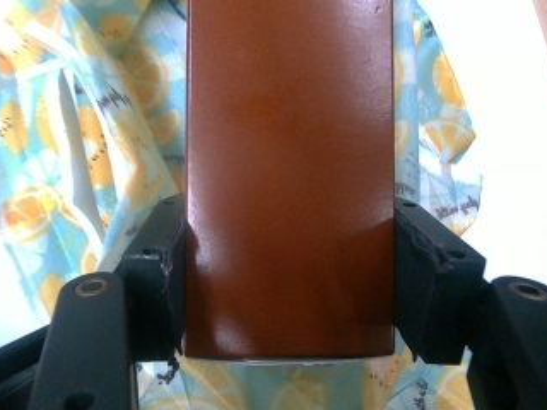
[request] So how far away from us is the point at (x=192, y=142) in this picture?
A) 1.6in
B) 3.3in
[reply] B)
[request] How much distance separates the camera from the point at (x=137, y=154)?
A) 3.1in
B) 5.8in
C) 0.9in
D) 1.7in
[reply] B)
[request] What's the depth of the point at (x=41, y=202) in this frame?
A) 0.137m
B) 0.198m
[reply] B)
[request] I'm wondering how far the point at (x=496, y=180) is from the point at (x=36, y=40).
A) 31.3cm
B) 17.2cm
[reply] A)
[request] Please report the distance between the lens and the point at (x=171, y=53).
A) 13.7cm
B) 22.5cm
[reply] B)
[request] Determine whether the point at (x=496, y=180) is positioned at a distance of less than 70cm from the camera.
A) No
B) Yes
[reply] B)
